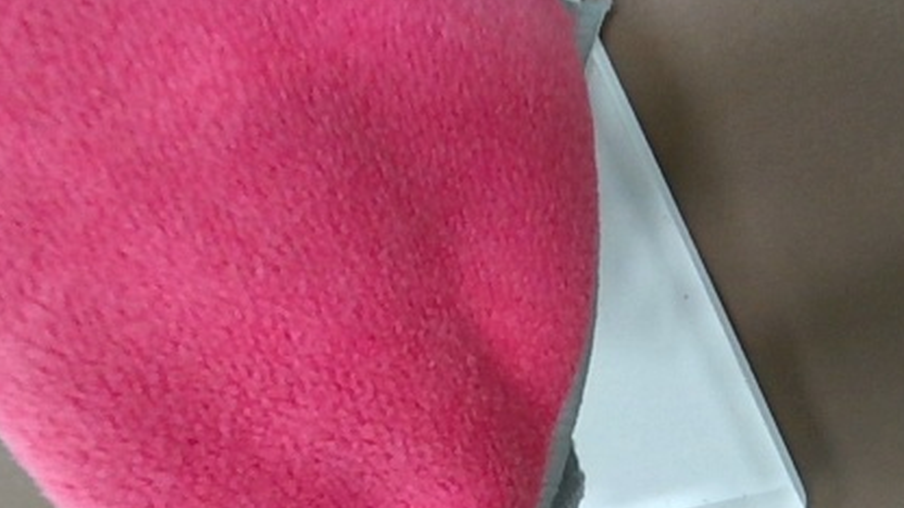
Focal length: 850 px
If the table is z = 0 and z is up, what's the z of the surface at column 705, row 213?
0.0 cm
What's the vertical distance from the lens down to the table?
21.9 cm
